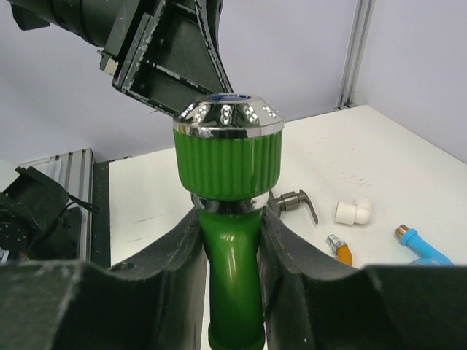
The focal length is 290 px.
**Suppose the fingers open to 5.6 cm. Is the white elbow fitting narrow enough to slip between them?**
Yes

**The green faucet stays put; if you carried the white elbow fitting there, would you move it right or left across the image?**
left

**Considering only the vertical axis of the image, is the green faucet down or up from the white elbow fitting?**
up

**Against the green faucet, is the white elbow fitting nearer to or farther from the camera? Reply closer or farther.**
farther

